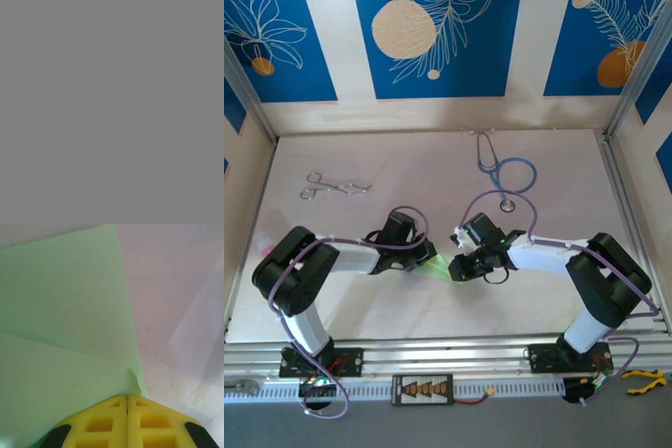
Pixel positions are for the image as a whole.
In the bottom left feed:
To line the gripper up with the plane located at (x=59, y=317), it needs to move 2.3 cm left.
